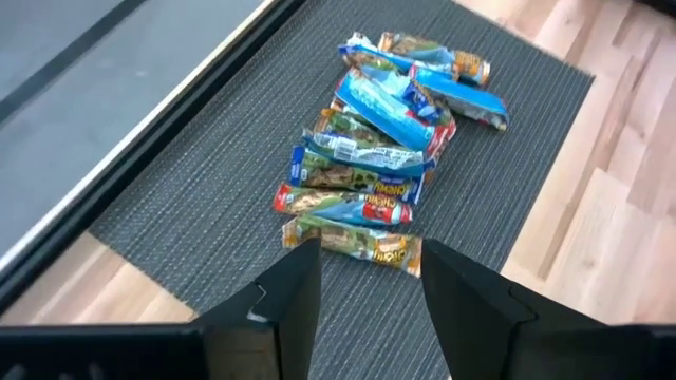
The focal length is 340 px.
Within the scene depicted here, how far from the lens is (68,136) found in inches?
48.29

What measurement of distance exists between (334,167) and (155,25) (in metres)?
1.481

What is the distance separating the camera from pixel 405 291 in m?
0.329

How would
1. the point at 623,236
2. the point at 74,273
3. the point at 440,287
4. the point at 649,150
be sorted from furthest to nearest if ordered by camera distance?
the point at 649,150, the point at 623,236, the point at 74,273, the point at 440,287

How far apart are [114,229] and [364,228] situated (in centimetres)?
24.3

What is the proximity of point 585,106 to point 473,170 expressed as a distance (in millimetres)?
177

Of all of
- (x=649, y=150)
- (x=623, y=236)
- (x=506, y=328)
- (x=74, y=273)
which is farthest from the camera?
(x=649, y=150)

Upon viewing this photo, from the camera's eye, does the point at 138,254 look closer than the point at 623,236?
Yes

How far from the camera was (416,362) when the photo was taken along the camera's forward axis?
31.0 cm

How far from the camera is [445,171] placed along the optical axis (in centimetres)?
37.2

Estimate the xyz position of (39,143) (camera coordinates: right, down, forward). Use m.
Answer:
(-1.083, -0.181, 1.214)

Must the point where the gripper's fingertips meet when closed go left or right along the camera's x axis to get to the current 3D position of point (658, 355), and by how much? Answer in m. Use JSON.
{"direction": "right", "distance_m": 0.023}

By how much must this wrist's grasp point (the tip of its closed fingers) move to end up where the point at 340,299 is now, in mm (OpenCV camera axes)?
(-10, 81, 213)

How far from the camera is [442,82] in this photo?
0.364 metres

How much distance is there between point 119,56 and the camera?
1.349 m

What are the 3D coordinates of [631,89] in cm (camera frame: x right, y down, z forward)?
(36.5, -13.1, 42.6)

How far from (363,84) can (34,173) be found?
1369 millimetres

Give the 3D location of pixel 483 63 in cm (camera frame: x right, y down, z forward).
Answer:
(17.0, -15.5, 40.5)

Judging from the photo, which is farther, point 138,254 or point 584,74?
point 584,74

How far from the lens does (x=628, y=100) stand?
41.9 centimetres

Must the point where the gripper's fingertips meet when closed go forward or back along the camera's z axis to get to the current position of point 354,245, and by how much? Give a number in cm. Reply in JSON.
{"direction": "forward", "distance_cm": 20.2}

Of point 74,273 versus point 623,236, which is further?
point 623,236

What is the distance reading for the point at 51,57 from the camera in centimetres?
133.6

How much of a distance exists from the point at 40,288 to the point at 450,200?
0.402 meters

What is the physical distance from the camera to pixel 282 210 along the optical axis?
32.1cm

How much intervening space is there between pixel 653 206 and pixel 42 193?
5.156ft

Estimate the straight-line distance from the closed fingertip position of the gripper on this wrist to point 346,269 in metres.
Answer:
0.229
